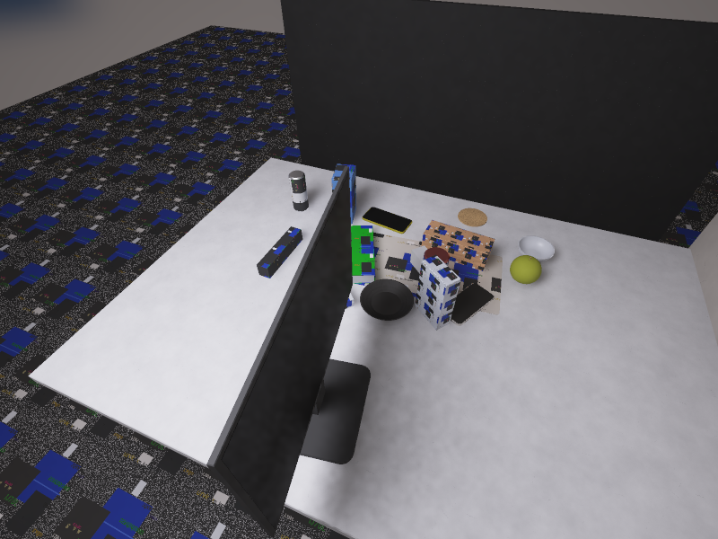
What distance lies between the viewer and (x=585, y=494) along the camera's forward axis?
71.1cm

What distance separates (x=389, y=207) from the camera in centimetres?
133.6

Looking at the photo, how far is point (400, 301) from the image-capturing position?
103.3 cm

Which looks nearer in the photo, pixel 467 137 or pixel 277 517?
pixel 277 517

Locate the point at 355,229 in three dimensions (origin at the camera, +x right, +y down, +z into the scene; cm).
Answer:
(-1.0, -12.5, 119.9)

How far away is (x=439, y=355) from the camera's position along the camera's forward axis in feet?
3.021

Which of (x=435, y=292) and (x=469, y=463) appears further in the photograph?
(x=435, y=292)

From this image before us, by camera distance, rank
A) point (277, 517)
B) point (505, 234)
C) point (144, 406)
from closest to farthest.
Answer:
point (277, 517) < point (144, 406) < point (505, 234)

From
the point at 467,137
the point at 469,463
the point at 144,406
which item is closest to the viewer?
the point at 469,463

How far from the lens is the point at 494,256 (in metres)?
1.157

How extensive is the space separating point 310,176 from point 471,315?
2.728ft

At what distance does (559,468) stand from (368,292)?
572mm

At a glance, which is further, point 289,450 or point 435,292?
point 435,292

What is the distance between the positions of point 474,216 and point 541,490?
0.822m

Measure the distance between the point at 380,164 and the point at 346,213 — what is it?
1018mm

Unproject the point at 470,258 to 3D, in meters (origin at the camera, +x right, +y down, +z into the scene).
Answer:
(0.322, -0.032, 1.103)

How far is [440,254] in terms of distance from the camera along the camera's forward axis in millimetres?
988

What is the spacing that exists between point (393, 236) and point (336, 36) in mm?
789

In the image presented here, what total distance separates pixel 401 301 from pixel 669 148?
102.2 centimetres

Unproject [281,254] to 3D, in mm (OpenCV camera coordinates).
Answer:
(-227, -43, 1120)

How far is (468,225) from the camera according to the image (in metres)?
1.259

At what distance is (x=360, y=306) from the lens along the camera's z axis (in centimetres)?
102.7

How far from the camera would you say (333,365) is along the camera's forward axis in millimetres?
893
